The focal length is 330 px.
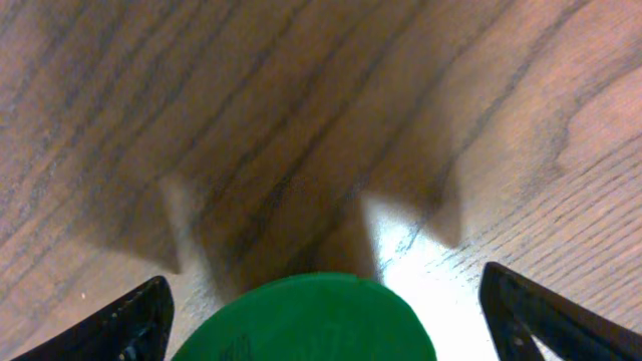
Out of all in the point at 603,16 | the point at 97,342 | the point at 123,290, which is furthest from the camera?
the point at 123,290

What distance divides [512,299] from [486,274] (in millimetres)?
13

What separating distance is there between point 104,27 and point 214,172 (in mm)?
47

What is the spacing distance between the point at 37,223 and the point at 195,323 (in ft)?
0.19

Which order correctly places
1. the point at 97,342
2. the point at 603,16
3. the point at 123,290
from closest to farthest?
the point at 97,342
the point at 603,16
the point at 123,290

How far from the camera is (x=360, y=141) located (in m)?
0.10

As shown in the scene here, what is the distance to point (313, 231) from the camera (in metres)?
0.10

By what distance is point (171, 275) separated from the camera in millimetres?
107

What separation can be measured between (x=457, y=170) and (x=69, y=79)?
113 mm

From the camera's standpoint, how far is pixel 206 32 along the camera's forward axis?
8.5 centimetres

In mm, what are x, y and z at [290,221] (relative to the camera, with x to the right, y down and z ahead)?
(-9, 13, 101)

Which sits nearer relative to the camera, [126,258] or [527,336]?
[527,336]

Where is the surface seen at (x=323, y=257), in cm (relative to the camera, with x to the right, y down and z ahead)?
(0.2, 2.5, 10.5)

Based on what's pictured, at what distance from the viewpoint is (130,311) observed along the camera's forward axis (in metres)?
0.08

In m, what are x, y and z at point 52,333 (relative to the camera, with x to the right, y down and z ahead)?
(-0.092, 0.053, 0.111)

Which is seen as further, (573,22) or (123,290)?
(123,290)

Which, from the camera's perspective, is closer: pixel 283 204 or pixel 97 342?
pixel 97 342

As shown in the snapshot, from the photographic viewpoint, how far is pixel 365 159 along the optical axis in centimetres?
9.6

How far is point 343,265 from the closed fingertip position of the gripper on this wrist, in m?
0.02

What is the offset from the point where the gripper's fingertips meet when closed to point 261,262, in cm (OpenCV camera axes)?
(-1.8, -0.8, 1.0)

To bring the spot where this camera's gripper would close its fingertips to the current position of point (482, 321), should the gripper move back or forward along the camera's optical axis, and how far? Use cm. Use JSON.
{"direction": "forward", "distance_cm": 2.1}

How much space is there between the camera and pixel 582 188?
0.10 meters

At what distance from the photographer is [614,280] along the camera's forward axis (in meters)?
0.11

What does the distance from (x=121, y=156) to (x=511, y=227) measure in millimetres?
122

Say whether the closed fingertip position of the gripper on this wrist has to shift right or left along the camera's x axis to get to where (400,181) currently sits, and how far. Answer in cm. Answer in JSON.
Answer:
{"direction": "right", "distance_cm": 2.5}

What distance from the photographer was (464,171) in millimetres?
99
